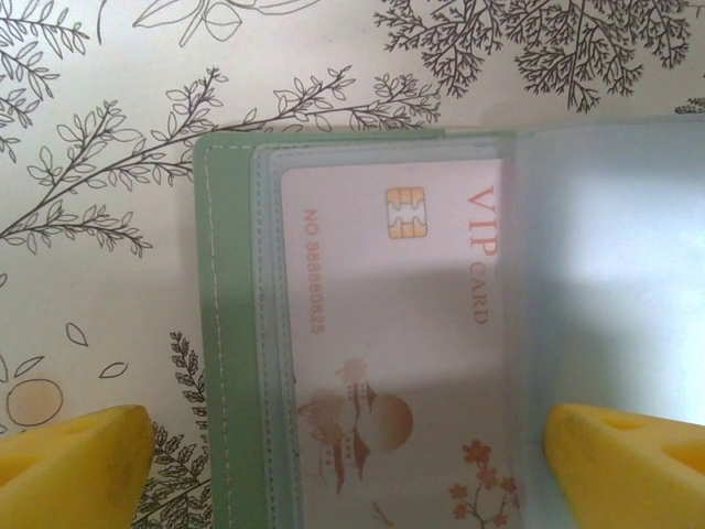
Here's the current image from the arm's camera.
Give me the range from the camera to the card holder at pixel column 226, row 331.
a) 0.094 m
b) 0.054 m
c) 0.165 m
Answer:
a)
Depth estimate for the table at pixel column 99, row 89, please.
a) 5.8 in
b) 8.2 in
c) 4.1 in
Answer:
c)
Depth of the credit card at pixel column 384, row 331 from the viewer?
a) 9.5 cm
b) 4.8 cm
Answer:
a)
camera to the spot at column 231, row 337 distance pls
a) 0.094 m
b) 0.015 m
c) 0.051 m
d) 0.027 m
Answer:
a)
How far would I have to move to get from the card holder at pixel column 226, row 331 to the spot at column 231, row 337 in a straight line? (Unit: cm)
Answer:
0.2 cm.
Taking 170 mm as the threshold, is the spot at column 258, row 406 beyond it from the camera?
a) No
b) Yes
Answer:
a)
